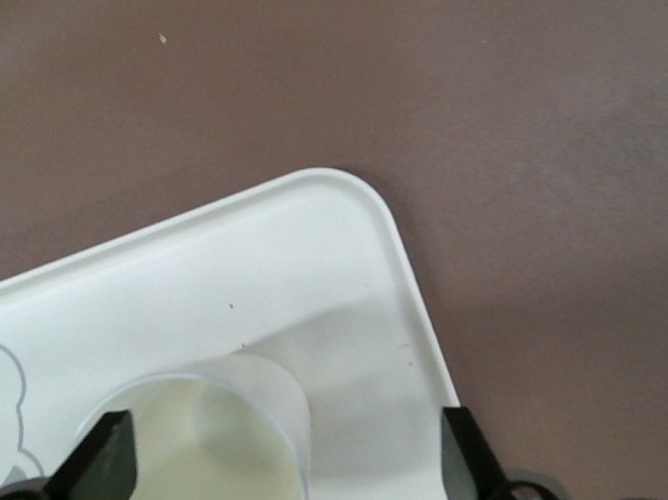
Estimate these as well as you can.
- You're trying to reach the cup. Move left or right?
- left
- How far must the jaws travel forward to reach the level of the cup?
- about 5.7 cm
- Tell me whether the hand should shift up or down, as the wrist camera sees it, to point at the cup.
- down
